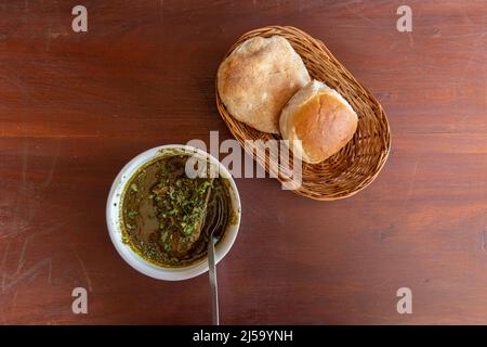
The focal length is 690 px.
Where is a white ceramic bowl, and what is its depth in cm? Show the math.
Pixel: (117, 215)
Opposite edges: (144, 152), (188, 278)
Size in pixels = √((188 - 144)² + (278 - 152)²) = 133 px
Physical size ≈ 14.7 cm
Distance from the camera = focal length × physical size / size in pixels = 690 × 14.7 / 133 = 76.3 cm
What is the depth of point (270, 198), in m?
0.826
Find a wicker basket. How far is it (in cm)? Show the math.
Pixel: (355, 152)
Opposite edges: (271, 26), (362, 187)
Size in pixels = √((362 - 271)² + (187 - 26)²) = 185 px
Physical size ≈ 21.8 cm
Distance from the camera = focal length × physical size / size in pixels = 690 × 21.8 / 185 = 81.3 cm
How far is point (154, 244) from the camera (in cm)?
78.7
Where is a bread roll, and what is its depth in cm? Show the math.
Pixel: (261, 80)
Opposite edges: (240, 120), (283, 37)
Size in pixels = √((283 - 240)² + (120 - 37)²) = 93 px
Physical size ≈ 10.6 cm
Distance from the camera = focal length × physical size / size in pixels = 690 × 10.6 / 93 = 78.6 cm
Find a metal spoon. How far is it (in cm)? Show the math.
Pixel: (211, 249)
Opposite edges: (212, 179), (214, 324)
Size in pixels = √((214 - 212)² + (324 - 179)²) = 145 px
Physical size ≈ 16.6 cm
Distance from the camera = focal length × physical size / size in pixels = 690 × 16.6 / 145 = 79.0 cm
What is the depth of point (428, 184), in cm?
84.3
